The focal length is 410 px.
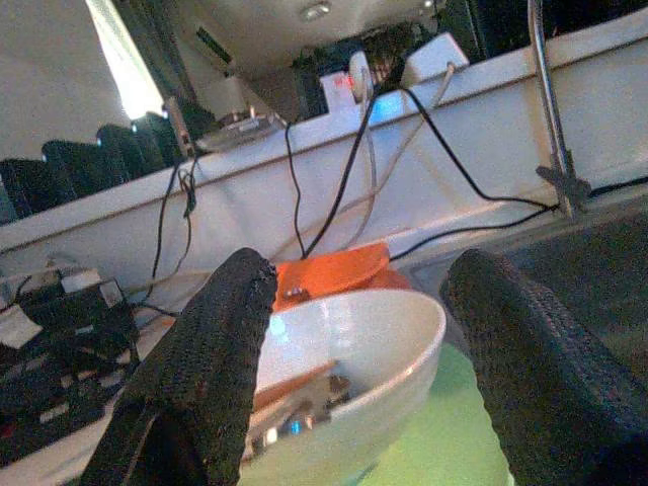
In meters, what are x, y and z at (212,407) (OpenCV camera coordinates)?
(-0.018, 0.026, 0.064)

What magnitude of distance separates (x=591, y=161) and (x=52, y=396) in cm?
72.5

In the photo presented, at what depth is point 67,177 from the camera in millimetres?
654

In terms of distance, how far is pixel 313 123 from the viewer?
1.868ft

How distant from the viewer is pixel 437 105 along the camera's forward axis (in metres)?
0.560

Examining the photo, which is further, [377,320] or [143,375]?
[377,320]

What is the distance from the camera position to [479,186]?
1.932ft

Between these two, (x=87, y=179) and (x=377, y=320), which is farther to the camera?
(x=87, y=179)

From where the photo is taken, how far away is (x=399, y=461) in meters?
0.197

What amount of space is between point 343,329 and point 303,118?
0.429 meters

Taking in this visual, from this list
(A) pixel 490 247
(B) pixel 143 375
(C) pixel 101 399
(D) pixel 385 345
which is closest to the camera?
(B) pixel 143 375

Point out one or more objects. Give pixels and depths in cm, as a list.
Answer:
- white bowl (355, 355): 26.6 cm

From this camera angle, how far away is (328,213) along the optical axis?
601 millimetres

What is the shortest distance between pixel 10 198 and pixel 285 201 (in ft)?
1.533

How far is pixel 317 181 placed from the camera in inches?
23.38

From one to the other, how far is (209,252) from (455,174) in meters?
0.383

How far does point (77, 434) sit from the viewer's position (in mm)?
379

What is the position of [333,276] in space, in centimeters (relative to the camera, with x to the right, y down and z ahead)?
(0.8, 3.9, 48.4)
